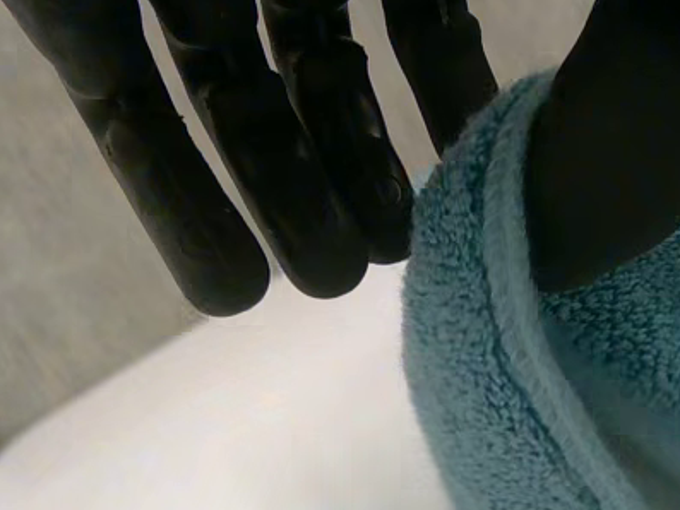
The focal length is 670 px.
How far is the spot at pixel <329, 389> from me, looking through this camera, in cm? 49.8 cm
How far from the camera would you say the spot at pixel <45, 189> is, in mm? 650 mm
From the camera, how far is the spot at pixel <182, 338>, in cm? 69.6 cm
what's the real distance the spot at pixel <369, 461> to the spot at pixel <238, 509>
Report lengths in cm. 9.6 cm
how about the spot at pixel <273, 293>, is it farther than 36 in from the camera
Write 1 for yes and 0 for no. 0
